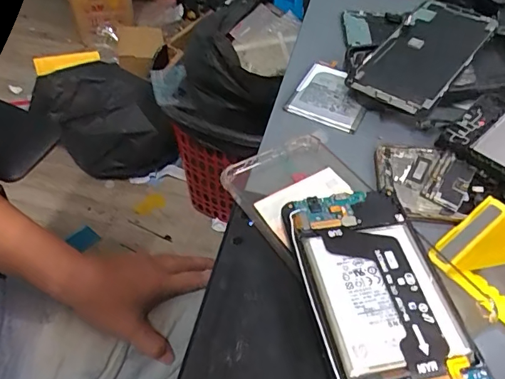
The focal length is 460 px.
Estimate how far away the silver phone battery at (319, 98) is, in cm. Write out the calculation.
Edge pixels: (296, 88), (364, 113)
Real span: about 6.3 cm
Span in the image = sqrt((364 - 296)^2 + (113 - 88)^2) = 72 px
Distance from the camera = focal length * real span / span in the image = 460 * 6.3 / 72 = 40.2 cm
